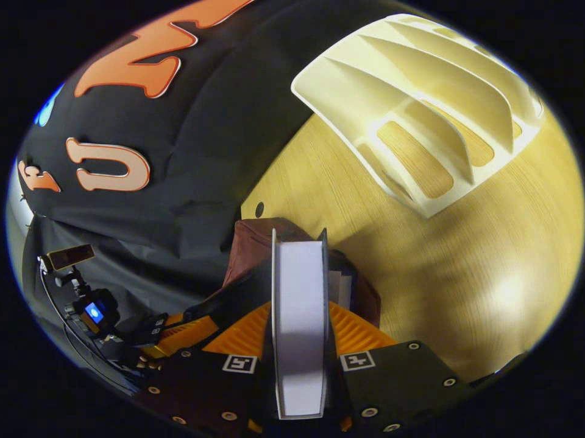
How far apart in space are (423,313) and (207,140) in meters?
0.569

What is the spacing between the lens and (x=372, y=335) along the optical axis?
0.085 meters

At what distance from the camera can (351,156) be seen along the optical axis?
0.345 meters

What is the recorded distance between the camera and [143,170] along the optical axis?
16.49 inches

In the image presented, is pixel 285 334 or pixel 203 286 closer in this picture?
pixel 285 334

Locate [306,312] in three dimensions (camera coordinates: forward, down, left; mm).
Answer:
(114, 69, -9)

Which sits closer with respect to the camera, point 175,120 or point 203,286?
point 175,120

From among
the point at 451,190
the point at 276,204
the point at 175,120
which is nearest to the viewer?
the point at 451,190

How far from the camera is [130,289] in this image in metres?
0.589

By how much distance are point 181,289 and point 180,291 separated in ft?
0.047

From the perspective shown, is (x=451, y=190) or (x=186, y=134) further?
(x=186, y=134)

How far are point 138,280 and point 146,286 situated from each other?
0.045 m

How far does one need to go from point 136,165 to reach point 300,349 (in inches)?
22.73

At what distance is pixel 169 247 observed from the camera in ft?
2.191

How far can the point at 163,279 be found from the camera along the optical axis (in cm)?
63.8

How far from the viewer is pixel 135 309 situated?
61.0 centimetres

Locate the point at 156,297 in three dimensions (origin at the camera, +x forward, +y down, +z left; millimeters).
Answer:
(619, 369, 570)

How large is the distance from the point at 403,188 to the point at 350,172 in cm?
11.8

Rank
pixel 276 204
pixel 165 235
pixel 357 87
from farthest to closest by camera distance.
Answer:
pixel 165 235, pixel 276 204, pixel 357 87

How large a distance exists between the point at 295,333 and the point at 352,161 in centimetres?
33.1

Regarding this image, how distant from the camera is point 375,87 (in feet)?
0.730

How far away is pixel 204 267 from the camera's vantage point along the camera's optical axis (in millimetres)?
682

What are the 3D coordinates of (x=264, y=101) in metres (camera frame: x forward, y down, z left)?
(0.365, -0.299, 0.062)
